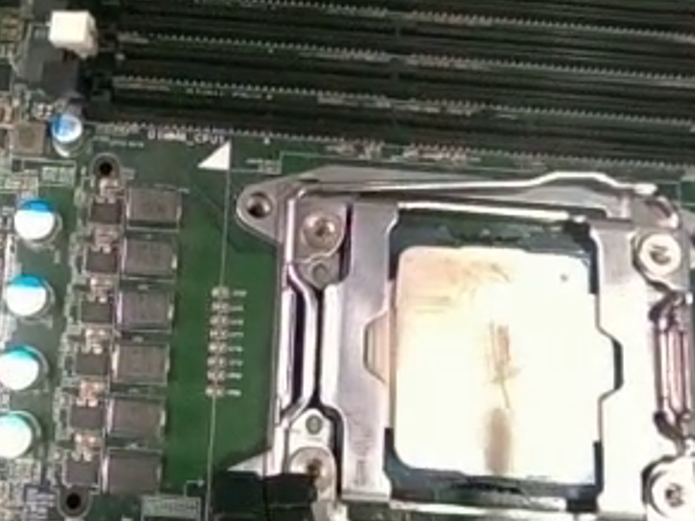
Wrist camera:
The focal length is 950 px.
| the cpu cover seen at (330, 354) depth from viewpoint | 18.9 cm |
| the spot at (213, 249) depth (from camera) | 19.3 cm |
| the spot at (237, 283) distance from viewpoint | 19.3 cm |
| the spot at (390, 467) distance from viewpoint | 18.8 cm |
